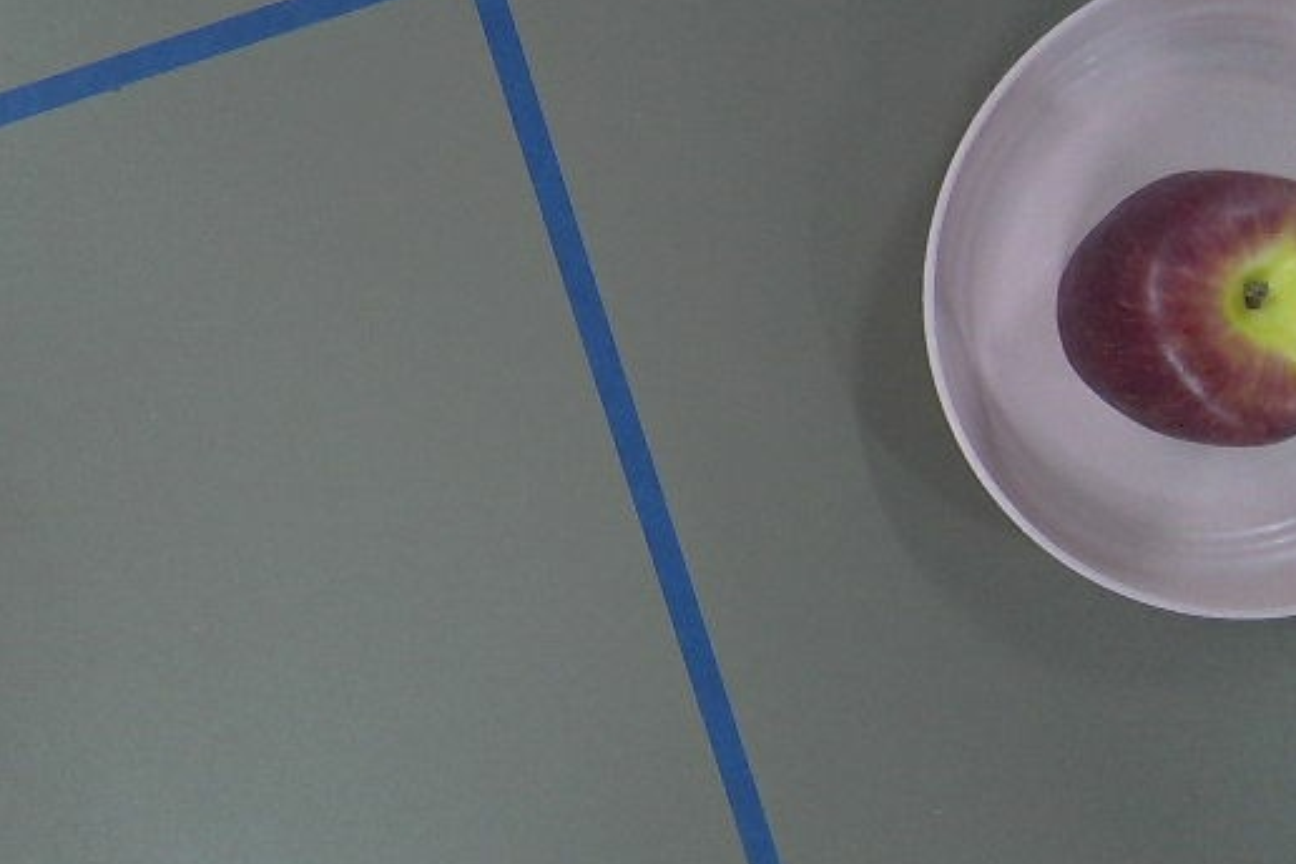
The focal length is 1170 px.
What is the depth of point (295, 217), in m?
0.378
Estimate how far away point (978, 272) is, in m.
0.365
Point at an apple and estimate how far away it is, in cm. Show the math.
Location: (1219, 305)
Endpoints: (1210, 172), (1210, 443)
Span in pixels = 443 - 172 = 271 px
True span ≈ 7.3 cm
Depth = focal length × true span / span in pixels = 1170 × 7.3 / 271 = 31.5 cm
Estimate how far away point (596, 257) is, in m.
0.377
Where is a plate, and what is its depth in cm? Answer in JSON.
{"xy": [1003, 254], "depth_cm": 36.5}
